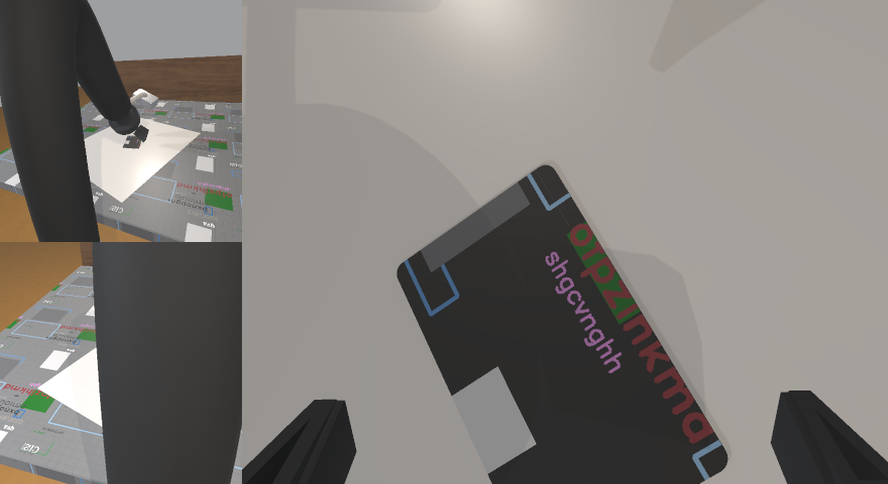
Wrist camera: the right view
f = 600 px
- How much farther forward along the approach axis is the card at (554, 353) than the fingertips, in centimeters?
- 4.0 cm
